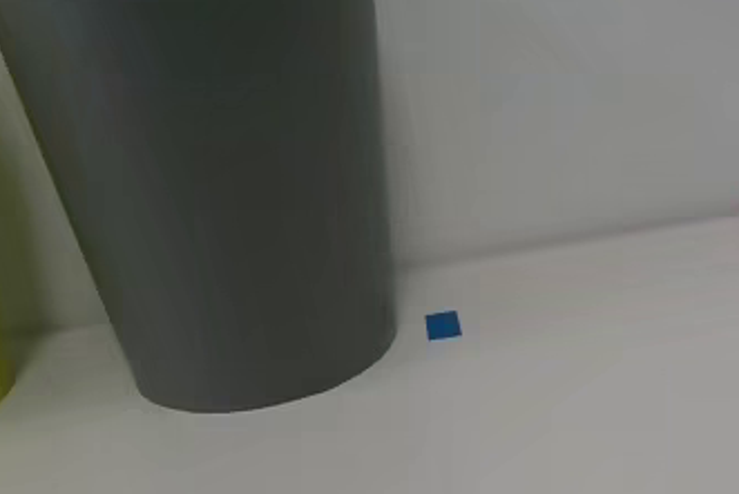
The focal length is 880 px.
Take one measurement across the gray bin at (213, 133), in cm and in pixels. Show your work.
Real size ≈ 16.4 cm
Opposite edges: (60, 195), (380, 131)
Apparent size = √((380 - 60)² + (195 - 131)²) = 326 px
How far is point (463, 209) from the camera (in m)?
0.593
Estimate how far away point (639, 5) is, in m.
0.537
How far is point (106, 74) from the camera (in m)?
0.380
